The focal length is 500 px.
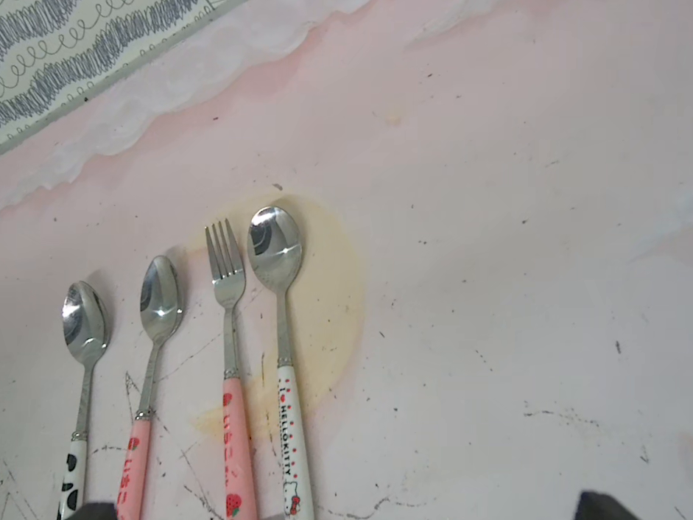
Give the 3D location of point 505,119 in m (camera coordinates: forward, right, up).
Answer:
(0.296, 0.095, 0.079)

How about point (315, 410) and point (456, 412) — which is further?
point (315, 410)

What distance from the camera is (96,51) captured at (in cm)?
46.4

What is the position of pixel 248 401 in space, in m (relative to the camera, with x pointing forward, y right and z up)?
(0.293, -0.058, -0.077)

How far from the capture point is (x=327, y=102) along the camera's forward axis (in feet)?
1.15

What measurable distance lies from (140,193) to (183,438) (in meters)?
0.19

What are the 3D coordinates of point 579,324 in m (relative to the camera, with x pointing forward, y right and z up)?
(0.243, 0.113, -0.029)

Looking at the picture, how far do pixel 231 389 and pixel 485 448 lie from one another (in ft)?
0.47

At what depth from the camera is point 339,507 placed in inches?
10.00

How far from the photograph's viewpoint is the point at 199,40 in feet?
1.41

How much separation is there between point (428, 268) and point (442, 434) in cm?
8.3

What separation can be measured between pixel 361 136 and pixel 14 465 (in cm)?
31.7

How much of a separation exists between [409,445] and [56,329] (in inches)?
11.01

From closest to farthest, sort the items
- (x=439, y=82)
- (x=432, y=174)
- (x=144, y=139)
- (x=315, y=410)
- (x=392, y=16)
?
(x=315, y=410)
(x=432, y=174)
(x=439, y=82)
(x=392, y=16)
(x=144, y=139)

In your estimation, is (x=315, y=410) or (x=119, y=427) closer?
(x=315, y=410)

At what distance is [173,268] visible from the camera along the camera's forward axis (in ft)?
1.08

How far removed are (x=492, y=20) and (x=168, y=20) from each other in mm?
305

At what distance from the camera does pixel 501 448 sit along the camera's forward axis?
237mm

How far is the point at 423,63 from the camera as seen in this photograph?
33.3 centimetres

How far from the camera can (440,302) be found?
272 mm

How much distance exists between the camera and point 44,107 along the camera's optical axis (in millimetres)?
496

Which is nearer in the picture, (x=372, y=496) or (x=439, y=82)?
(x=372, y=496)

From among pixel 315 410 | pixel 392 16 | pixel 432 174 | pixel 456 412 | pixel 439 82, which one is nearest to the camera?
pixel 456 412
